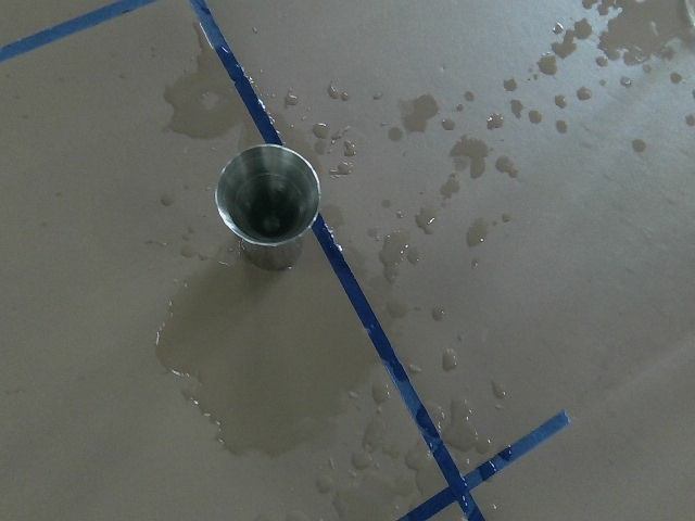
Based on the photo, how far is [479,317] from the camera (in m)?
0.357

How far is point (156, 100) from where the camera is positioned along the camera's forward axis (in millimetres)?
346

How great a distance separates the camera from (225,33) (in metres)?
0.359

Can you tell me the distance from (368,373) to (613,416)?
180mm

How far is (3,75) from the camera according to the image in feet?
1.095

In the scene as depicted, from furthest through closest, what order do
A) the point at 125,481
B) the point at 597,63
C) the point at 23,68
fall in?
the point at 597,63
the point at 23,68
the point at 125,481

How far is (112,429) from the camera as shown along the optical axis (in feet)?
1.033

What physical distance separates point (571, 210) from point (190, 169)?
0.911 feet

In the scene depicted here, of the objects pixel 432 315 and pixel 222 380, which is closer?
pixel 222 380

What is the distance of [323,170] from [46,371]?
22.0cm

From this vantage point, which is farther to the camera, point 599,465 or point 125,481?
point 599,465

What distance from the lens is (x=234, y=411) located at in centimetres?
32.6

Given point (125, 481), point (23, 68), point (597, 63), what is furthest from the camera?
point (597, 63)

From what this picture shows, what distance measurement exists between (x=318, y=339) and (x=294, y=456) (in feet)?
0.251

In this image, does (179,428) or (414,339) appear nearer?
(179,428)

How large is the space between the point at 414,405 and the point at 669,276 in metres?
0.220

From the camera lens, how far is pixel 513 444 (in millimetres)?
348

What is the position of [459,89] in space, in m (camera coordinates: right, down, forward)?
(0.084, -0.130, 0.379)

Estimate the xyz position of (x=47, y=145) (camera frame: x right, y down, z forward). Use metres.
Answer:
(-0.198, -0.077, 0.332)

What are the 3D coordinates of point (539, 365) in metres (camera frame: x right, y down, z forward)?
(0.135, 0.072, 0.358)

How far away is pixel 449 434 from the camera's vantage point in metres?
0.343

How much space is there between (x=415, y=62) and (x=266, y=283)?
19.8 cm

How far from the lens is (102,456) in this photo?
31.2 cm
